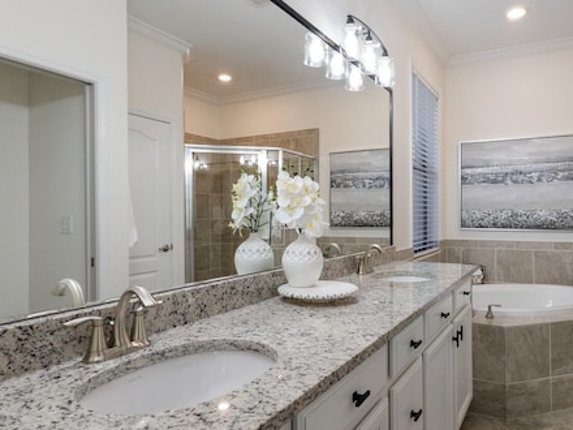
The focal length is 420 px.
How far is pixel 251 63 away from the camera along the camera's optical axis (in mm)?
1518

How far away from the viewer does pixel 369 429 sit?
3.21 feet

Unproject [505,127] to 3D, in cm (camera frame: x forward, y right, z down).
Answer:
(349, 192, -77)

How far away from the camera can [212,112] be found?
136 centimetres

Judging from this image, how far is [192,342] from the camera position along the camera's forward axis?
996 millimetres

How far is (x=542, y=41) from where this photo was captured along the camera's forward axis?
3.26 m

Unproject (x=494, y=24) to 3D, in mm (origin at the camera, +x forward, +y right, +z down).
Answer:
(3042, 1578, -1451)

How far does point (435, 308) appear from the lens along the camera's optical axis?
1.52 meters

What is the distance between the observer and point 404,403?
1.21 metres

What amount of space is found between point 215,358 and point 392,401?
1.65ft

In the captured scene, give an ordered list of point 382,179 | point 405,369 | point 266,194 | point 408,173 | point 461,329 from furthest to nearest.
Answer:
point 408,173 > point 382,179 > point 461,329 > point 266,194 > point 405,369

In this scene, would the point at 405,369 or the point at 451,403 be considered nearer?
the point at 405,369

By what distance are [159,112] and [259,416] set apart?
2.83ft

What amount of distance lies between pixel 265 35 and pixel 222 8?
0.25 meters

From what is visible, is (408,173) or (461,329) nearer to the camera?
(461,329)

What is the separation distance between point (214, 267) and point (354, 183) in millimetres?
1040

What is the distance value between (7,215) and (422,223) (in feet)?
9.27

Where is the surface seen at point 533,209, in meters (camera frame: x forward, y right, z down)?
(3.32, 2.08, -0.05)

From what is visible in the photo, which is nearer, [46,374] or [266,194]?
[46,374]

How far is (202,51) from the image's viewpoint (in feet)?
4.29

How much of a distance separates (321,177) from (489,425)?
1653 millimetres

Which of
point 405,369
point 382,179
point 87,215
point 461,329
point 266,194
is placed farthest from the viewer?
point 382,179

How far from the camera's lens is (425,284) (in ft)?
5.69
